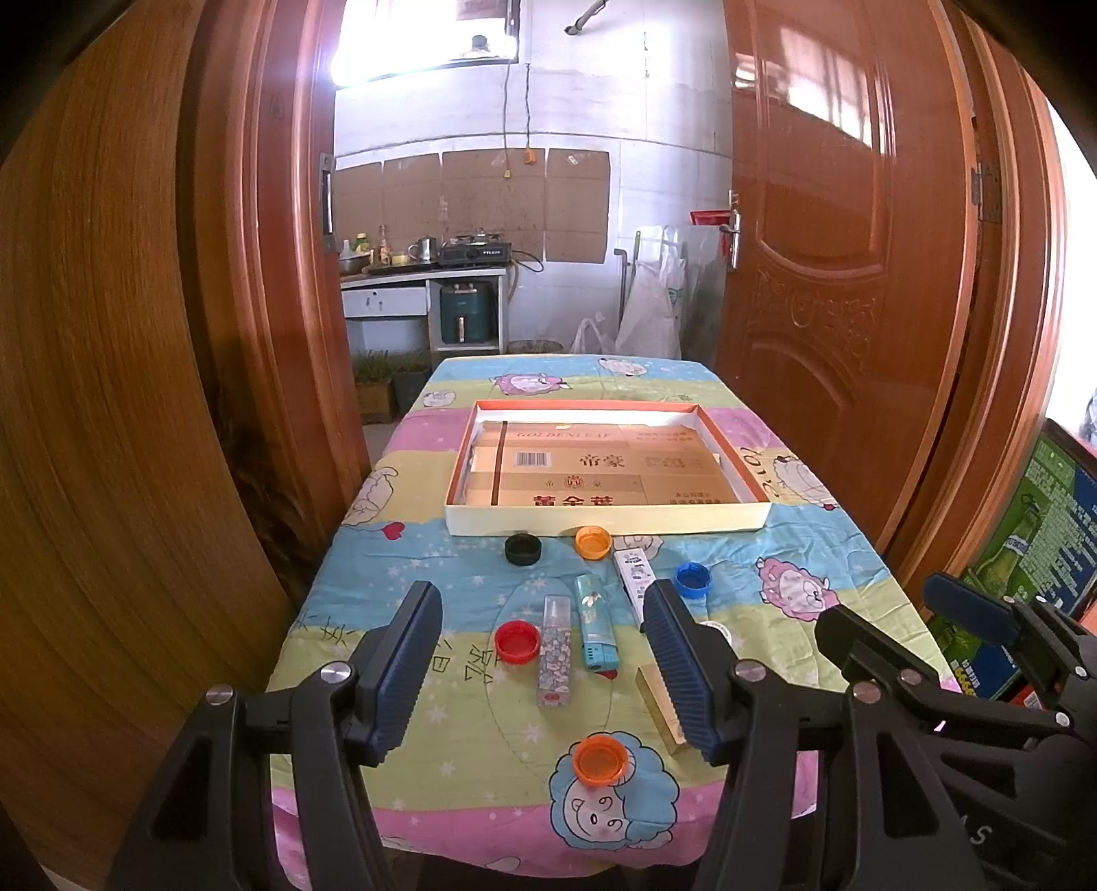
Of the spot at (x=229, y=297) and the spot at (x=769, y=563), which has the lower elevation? the spot at (x=769, y=563)
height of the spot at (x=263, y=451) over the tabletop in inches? 3.8 inches
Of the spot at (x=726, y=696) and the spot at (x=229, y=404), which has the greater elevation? the spot at (x=726, y=696)
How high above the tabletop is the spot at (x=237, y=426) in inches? 4.9 inches
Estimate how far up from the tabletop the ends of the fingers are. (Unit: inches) 5.7 inches
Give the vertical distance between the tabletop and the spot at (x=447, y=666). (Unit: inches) 0.0 inches
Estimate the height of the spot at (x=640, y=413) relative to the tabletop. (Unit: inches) 0.8 inches
